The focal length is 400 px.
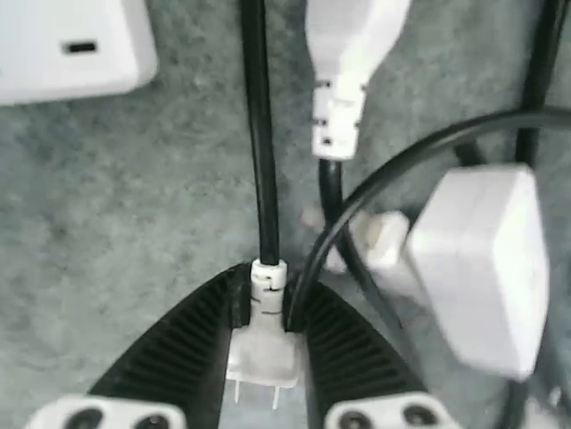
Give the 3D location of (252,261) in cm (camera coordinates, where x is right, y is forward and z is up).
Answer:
(-1.3, 12.1, -1.4)

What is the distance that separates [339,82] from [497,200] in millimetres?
43

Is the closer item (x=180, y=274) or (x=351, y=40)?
(x=351, y=40)

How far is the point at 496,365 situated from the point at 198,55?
11.0 cm

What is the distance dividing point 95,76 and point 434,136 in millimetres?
69

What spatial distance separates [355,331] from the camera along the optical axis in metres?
0.099

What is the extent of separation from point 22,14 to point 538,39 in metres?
0.110

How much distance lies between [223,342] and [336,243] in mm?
37

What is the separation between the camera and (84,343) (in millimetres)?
134

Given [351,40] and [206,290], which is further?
[206,290]

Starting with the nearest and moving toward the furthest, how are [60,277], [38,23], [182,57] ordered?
1. [38,23]
2. [182,57]
3. [60,277]

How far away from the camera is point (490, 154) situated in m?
0.109

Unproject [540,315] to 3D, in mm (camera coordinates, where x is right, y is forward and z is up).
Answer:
(64, 106, -26)

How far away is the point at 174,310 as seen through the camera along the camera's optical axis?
0.102 m

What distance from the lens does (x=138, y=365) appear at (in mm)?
85

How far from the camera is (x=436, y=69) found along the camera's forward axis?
0.325 feet

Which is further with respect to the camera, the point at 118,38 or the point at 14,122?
the point at 14,122

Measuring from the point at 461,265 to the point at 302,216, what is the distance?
0.045 metres

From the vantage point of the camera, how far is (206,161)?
108 mm

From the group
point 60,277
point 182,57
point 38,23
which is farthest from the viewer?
point 60,277

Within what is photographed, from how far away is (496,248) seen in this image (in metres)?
0.081

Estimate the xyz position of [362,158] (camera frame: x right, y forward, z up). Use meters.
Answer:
(0.018, 0.109, 0.015)

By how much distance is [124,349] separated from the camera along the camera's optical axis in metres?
0.135
